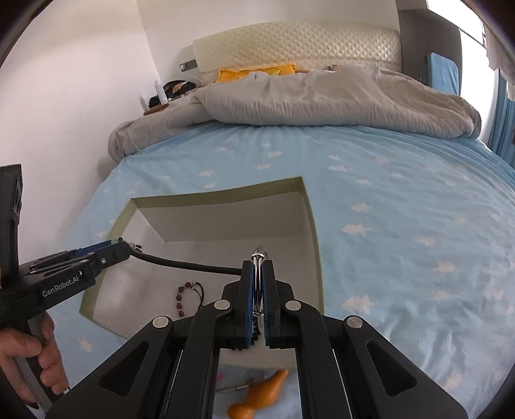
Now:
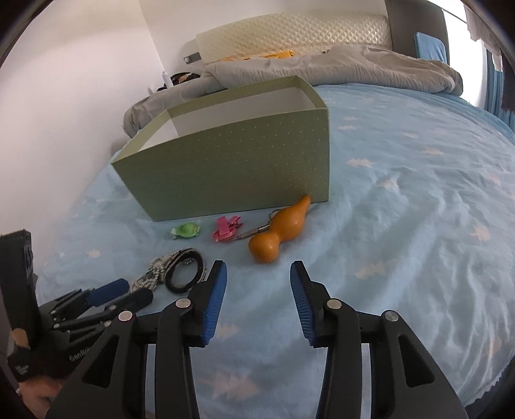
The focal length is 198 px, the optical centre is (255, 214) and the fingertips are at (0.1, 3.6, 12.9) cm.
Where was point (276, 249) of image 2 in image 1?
[251, 416]
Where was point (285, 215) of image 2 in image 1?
[261, 392]
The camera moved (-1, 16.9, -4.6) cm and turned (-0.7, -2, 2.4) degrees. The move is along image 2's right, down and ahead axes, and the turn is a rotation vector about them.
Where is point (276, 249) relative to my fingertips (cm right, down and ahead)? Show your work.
In image 1: (251, 416)
Lens distortion: too large to triangulate
Estimated depth ≈ 16.5 cm
Right of the camera = (x - centre x) * depth / focal length = (276 - 255) * 16.5 / 198 = 1.8 cm
Down from the camera = (y - centre y) * depth / focal length = (249 - 214) * 16.5 / 198 = 2.9 cm
Offset = (right, down, depth) - fingertips = (1.8, 2.9, 16.5) - (0.1, 3.6, 12.9) = (1.7, -0.7, 3.6) cm
Between the fingers? no
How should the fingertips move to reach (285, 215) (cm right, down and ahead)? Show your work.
In image 1: (261, 392)
Lens distortion: too large to triangulate
Estimated depth ≈ 18.0 cm
Right of the camera = (x - centre x) * depth / focal length = (285 - 255) * 18.0 / 198 = 2.7 cm
Down from the camera = (y - centre y) * depth / focal length = (215 - 214) * 18.0 / 198 = 0.1 cm
Offset = (right, down, depth) - fingertips = (2.7, 0.1, 18.0) - (0.1, 3.6, 12.9) = (2.6, -3.5, 5.1) cm
Between the fingers? no
